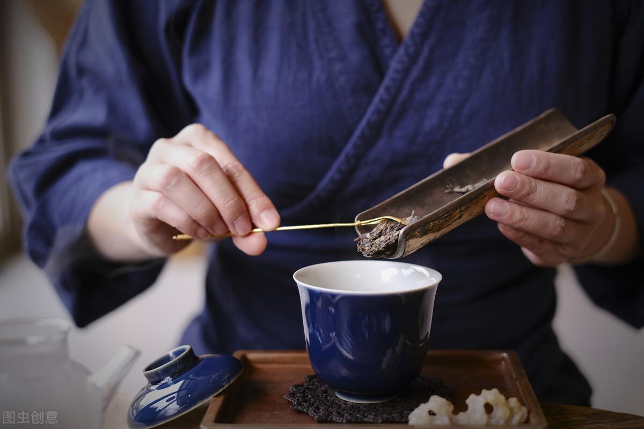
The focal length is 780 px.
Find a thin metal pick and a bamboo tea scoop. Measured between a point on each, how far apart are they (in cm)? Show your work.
Thin metal pick: pixel (299, 228), depth ≈ 52.4 cm
Bamboo tea scoop: pixel (477, 180), depth ≈ 58.8 cm
Difference across the image ≈ 13.6 cm
Depth difference = 58.8 - 52.4 = 6.4 cm
Distance = √(difference across the image² + depth difference²) = √(13.6² + 6.4²) = 15.0 cm
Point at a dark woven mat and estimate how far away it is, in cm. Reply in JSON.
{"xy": [361, 413], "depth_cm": 47.3}
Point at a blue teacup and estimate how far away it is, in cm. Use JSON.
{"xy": [366, 325], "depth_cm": 47.1}
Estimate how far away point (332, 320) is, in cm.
47.7
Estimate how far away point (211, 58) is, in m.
0.652
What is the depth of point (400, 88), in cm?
62.1
